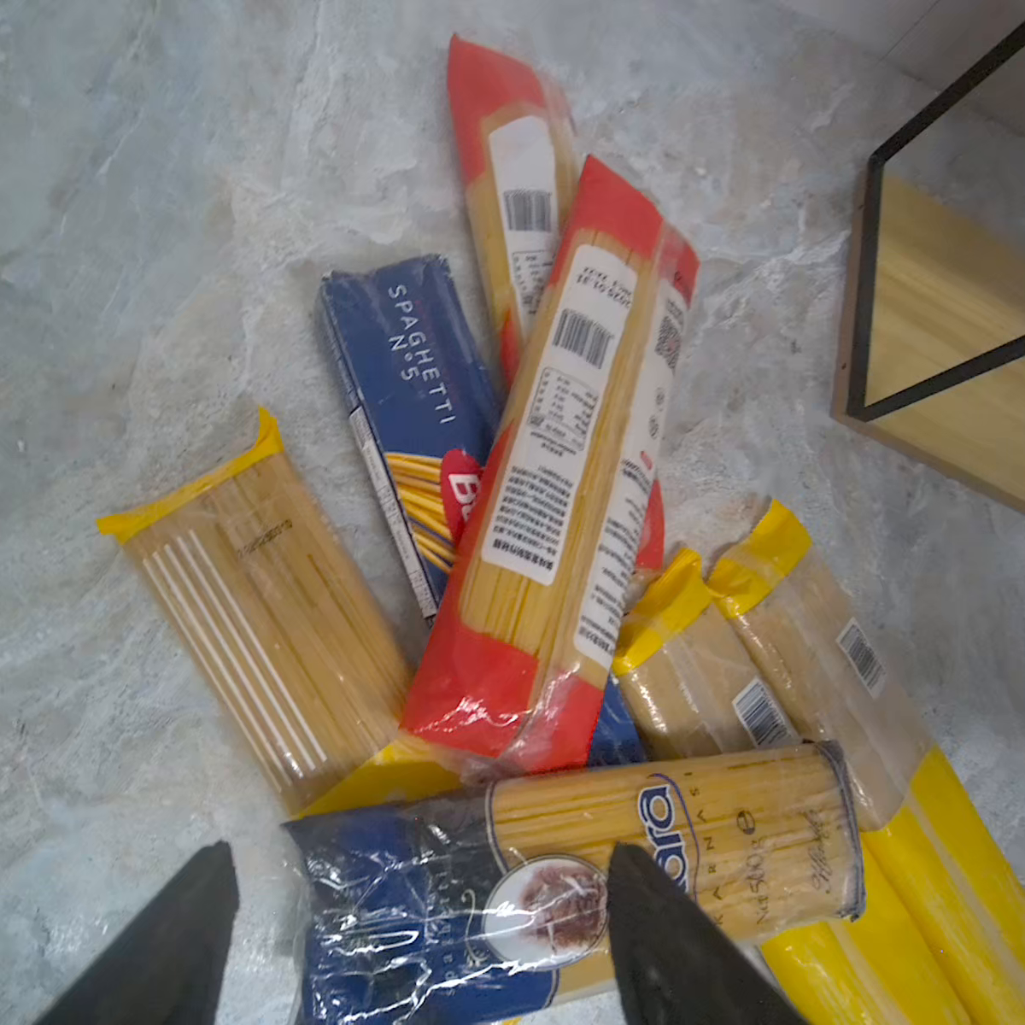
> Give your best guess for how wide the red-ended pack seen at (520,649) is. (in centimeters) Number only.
8.2
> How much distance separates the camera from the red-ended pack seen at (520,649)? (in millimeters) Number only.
243
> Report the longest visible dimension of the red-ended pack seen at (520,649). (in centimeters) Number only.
27.8
